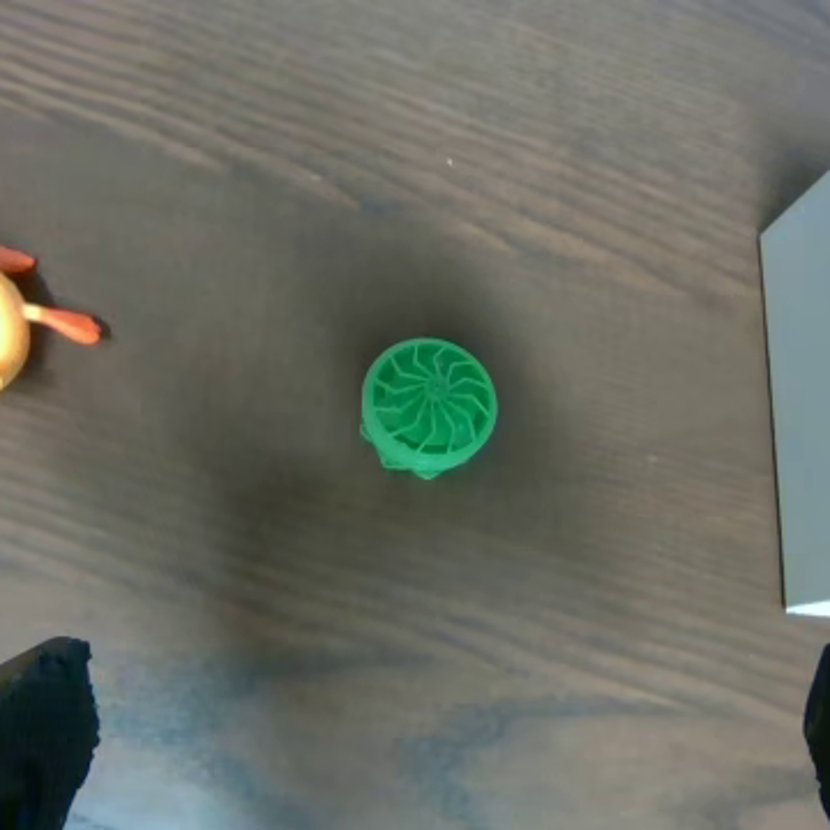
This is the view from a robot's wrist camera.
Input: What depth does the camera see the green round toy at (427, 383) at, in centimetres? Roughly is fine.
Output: 28 cm
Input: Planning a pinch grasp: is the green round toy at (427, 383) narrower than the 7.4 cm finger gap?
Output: Yes
